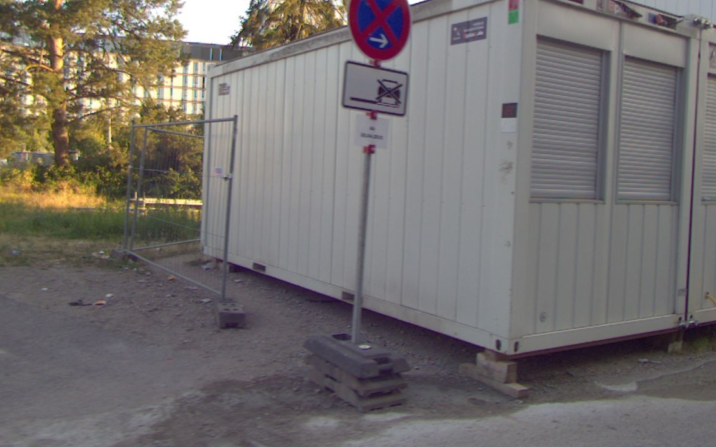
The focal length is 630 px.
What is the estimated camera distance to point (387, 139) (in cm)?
505

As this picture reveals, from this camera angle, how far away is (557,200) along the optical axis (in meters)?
5.20

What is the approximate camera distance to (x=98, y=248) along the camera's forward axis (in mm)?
8990

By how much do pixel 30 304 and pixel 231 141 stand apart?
9.00ft

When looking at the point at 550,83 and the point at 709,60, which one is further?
the point at 709,60

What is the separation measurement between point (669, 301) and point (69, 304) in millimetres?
5901

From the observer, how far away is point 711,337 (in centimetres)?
725

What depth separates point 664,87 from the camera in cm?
590

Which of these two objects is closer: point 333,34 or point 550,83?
point 333,34

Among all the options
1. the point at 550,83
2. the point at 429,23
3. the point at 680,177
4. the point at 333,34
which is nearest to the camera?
the point at 333,34

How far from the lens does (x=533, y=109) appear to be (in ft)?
16.3

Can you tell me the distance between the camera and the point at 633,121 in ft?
18.9

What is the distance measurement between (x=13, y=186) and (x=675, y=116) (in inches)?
885

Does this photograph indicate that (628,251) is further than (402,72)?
Yes

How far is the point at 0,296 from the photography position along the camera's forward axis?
6586 millimetres

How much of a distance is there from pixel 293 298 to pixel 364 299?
1215mm

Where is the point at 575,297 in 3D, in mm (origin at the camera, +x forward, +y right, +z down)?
(5435, 1786, 581)

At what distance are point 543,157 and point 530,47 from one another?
33.0 inches

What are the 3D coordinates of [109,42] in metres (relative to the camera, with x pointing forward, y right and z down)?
(22.46, -9.17, -6.41)

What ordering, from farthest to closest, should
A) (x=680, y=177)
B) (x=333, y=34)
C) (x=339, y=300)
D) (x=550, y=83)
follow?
(x=680, y=177), (x=339, y=300), (x=550, y=83), (x=333, y=34)

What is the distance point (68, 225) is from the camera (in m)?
12.1

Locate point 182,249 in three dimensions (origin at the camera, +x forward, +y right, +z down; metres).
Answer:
(8.54, -2.41, 0.35)

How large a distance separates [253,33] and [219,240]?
2.42 meters
